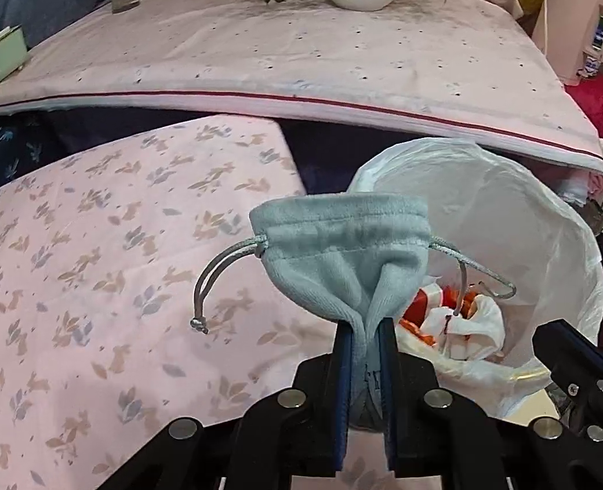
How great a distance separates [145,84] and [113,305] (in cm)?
32.7

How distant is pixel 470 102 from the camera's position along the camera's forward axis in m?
0.375

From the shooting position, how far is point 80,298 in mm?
276

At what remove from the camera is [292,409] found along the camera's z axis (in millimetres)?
77

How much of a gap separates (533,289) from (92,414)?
0.443m

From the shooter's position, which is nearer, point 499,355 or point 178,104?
point 499,355

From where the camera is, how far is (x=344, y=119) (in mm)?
401

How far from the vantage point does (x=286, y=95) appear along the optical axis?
0.403 metres

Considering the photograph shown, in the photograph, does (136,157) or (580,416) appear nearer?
(580,416)

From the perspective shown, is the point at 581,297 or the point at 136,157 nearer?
the point at 581,297

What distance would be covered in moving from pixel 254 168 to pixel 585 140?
41.0 cm

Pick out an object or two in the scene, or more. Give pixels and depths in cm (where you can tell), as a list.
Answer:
- pale blue drawstring pouch [342, 254]: 12.9 cm
- pink patterned tablecloth [45, 301]

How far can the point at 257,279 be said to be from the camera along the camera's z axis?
277mm

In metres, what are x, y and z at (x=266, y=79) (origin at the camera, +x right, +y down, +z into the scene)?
(-0.050, -0.203, 0.409)

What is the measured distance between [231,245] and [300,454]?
0.797ft

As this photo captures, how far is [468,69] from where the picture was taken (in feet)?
1.489

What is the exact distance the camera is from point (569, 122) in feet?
1.163

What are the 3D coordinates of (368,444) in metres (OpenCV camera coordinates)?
(0.037, 0.125, 0.195)
